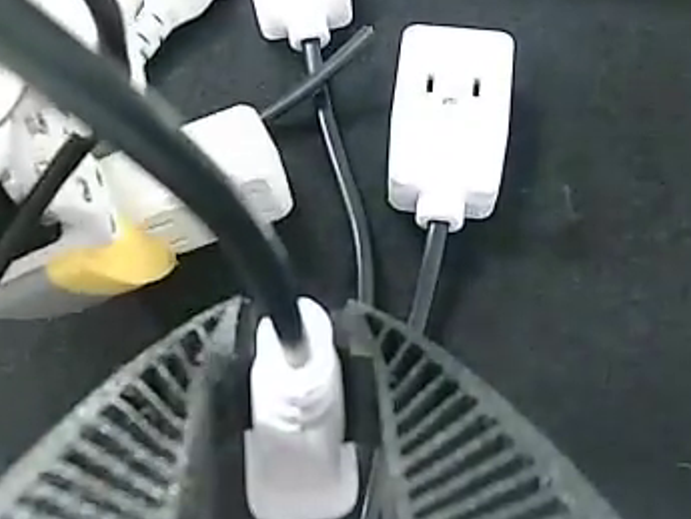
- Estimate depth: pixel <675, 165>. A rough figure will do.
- 24 cm.
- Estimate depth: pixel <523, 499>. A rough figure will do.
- 9 cm.
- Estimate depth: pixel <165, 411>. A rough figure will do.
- 11 cm.
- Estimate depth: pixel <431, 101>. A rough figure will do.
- 23 cm.
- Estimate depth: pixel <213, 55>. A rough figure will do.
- 27 cm.
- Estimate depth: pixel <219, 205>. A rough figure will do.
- 9 cm.
